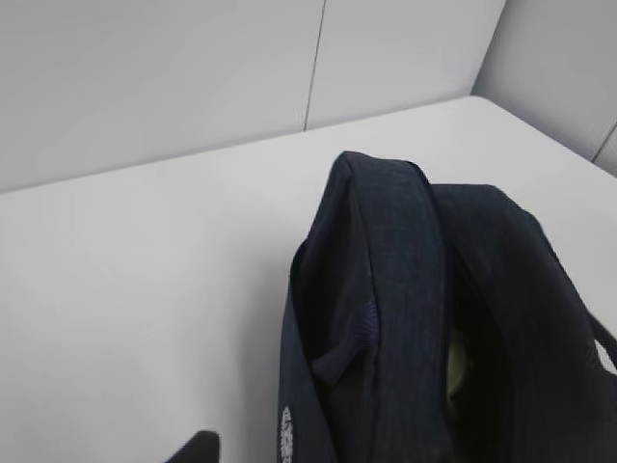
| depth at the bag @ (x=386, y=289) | 244 mm |
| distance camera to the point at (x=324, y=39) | 600 mm |
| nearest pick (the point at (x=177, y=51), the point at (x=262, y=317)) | The point at (x=262, y=317) |
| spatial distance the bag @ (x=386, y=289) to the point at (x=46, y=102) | 391 mm |
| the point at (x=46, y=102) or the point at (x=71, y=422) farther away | The point at (x=46, y=102) |
